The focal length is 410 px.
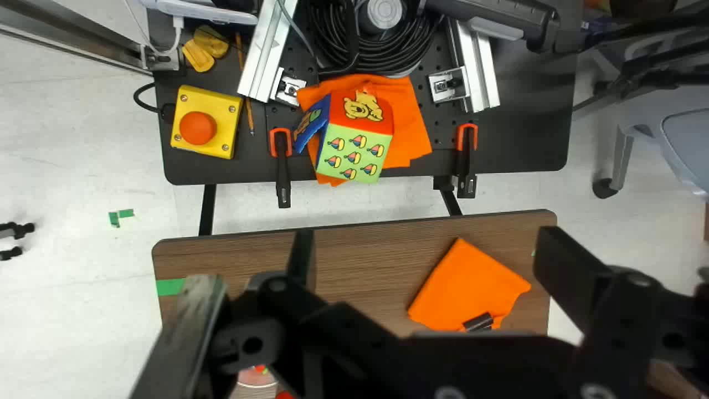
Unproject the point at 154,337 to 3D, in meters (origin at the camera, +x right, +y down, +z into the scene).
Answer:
(-0.651, 0.446, 1.322)

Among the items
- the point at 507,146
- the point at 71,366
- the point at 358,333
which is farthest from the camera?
the point at 71,366

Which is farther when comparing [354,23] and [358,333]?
[354,23]

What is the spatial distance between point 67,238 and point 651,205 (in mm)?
1873

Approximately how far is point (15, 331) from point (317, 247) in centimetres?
121.9

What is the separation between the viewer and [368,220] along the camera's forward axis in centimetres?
130.5

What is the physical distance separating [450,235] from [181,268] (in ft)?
1.334

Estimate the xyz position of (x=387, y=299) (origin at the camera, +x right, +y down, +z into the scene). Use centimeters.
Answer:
(5.2, 15.8, 65.0)

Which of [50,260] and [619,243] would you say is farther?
[619,243]

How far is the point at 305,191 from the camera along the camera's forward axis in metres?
1.257

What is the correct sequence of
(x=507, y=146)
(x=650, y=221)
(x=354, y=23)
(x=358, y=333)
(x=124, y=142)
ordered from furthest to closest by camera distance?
(x=650, y=221) → (x=124, y=142) → (x=507, y=146) → (x=354, y=23) → (x=358, y=333)

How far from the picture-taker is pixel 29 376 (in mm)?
1290

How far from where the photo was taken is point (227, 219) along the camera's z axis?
1240mm

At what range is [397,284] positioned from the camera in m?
0.647

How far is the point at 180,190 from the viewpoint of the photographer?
1.224 m

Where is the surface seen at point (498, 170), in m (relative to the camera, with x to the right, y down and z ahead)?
(0.221, -0.046, 0.626)

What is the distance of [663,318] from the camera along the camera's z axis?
109mm

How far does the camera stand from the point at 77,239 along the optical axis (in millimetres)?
1212

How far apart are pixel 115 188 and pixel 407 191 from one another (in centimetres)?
88.0

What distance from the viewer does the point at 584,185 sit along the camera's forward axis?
1338 millimetres

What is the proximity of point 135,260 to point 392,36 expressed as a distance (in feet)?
3.586

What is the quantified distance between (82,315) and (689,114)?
1.631 meters

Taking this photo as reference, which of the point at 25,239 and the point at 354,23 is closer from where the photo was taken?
the point at 354,23
